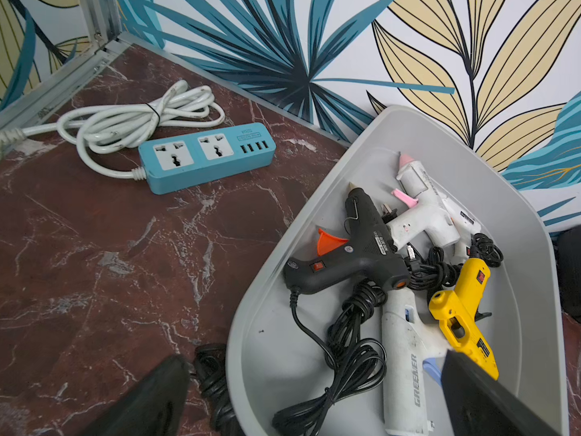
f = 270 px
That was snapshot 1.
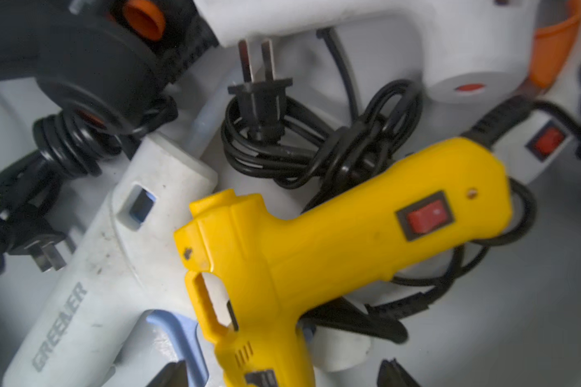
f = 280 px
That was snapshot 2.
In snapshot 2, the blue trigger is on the left.
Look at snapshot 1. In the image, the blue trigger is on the right.
